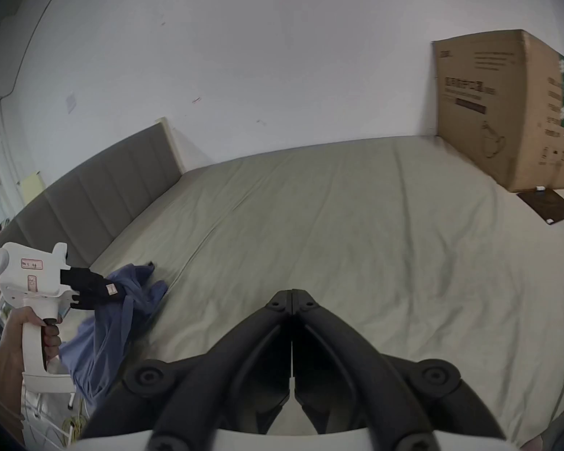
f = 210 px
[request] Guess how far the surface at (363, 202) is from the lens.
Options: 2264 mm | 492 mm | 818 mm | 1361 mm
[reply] 492 mm
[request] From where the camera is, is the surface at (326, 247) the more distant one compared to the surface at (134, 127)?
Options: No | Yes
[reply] No
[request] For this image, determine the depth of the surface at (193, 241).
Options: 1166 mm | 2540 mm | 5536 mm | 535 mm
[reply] 535 mm
